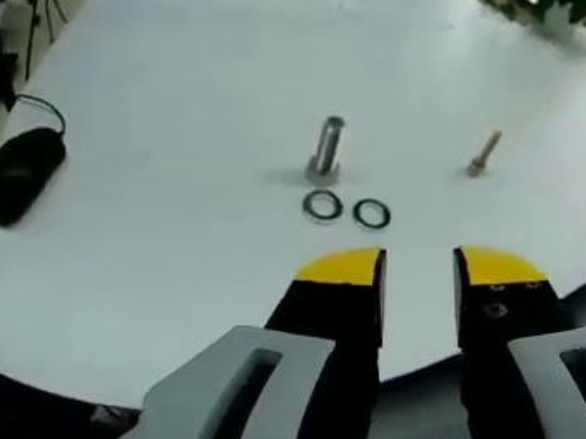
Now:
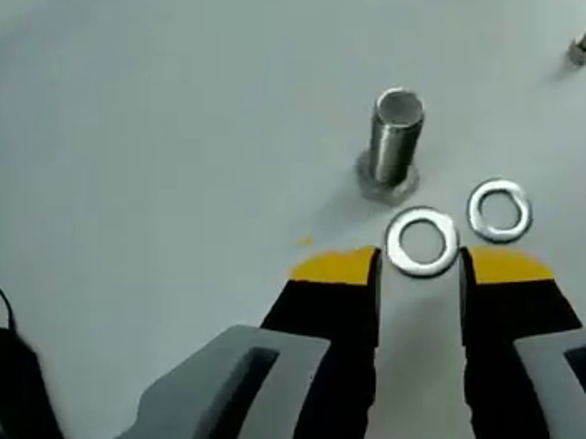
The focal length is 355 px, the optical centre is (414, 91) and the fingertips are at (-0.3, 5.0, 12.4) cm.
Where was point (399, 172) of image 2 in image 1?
[327, 166]
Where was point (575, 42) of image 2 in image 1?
[473, 159]
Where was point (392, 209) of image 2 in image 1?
[316, 187]
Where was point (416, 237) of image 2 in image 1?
[322, 203]
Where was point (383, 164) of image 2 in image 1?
[321, 159]
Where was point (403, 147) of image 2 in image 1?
[330, 147]
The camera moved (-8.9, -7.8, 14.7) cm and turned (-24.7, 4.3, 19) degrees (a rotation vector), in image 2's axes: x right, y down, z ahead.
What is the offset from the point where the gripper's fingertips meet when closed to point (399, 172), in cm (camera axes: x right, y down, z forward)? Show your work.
Same point in image 1: (327, 166)
Lens distortion: small
Corrected for the turn = (327, 166) rotated by (24.7, -4.3, -19) degrees = (304, 43)
Shift in y = 43 − 172 = -129 px
Pixels from centre = 43 − 91 = -48 px
Depth = (focal length × move down − pixels from centre × move ahead) ÷ shift = (355 × (-7.8) − (-48) × 14.7) ÷ (-129) = (-2769 − (-705.6)) ÷ (-129) = -2063.4 ÷ (-129) = 16.0 cm
Right of the camera = (x − centre x) × depth ÷ focal length = (399 − 414) × 16.0 ÷ 355 = -0.7 cm
Down from the camera = (y − centre y) × depth ÷ focal length = (172 − 91) × 16.0 ÷ 355 = 3.7 cm
From the fingertips = (right, down, depth) − fingertips = (-0.7, 3.7, 16.0) − (-0.3, 5.0, 12.4) = (-0.4, -1.3, 3.6) cm
Between the fingers? no
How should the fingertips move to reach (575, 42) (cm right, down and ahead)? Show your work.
Same point in image 1: (473, 159)
Lens distortion: too large to triangulate
Depth by eye ≈ 24.8 cm
Right of the camera ≈ 12.2 cm
Down from the camera ≈ -3.7 cm
From the fingertips = (right, down, depth) − fingertips = (12.2, -3.7, 24.8) − (-0.3, 5.0, 12.4) = (12.5, -8.7, 12.4) cm
Between the fingers? no
